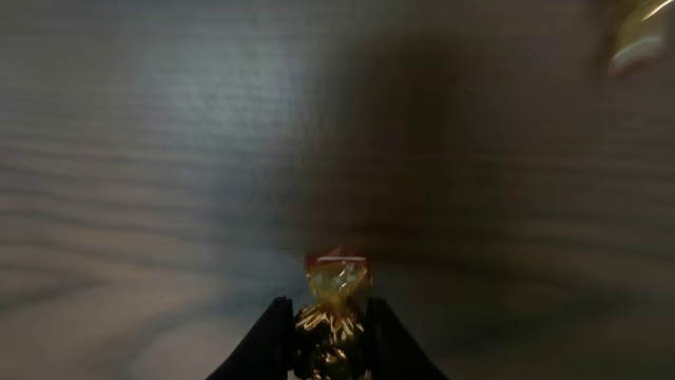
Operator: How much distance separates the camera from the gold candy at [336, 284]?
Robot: That's 9.3cm.
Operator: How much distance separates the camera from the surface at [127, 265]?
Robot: That's 12.6cm.
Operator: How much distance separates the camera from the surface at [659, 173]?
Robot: That's 11.2cm.
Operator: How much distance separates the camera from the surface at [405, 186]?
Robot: That's 11.5cm.
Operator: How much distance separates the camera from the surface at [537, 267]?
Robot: That's 12.0cm.
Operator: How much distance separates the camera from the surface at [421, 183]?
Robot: That's 11.4cm.
